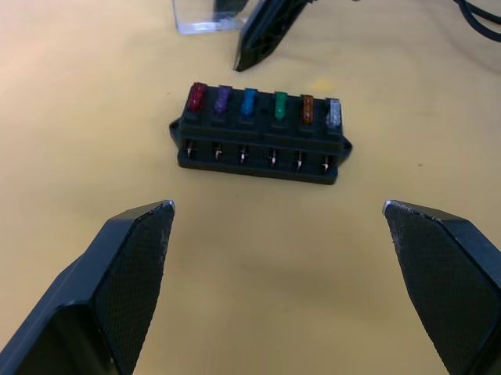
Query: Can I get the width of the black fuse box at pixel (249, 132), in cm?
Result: 5 centimetres
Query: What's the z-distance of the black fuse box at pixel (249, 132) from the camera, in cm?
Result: 18 centimetres
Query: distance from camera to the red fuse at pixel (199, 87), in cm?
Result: 19 centimetres
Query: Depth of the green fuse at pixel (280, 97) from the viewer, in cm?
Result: 19 centimetres
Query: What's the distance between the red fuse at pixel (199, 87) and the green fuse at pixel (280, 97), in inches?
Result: 2 inches
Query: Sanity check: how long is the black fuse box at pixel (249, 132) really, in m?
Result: 0.12 metres
